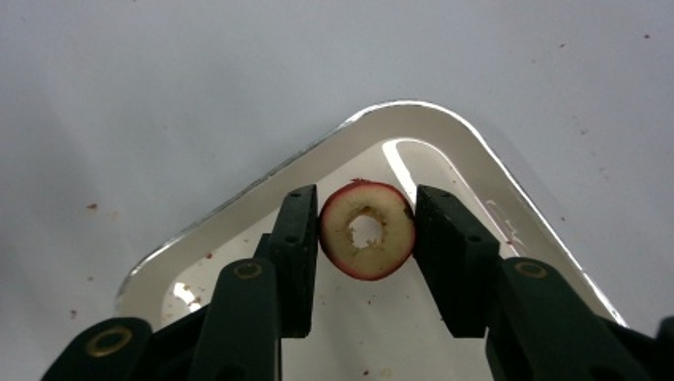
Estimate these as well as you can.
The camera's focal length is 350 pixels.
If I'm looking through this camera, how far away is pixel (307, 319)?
That's 7.5 cm.
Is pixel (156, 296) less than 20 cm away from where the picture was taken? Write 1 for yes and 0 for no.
1
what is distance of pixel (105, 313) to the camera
I'd say 14.7 cm.
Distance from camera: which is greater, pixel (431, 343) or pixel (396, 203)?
Pixel (431, 343) lies farther out.
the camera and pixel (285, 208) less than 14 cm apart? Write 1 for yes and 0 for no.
1
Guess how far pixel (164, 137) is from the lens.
Close to 15.3 cm.
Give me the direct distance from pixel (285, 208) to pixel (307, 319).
The distance is about 2.8 cm.
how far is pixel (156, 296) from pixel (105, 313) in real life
Around 3.0 cm.
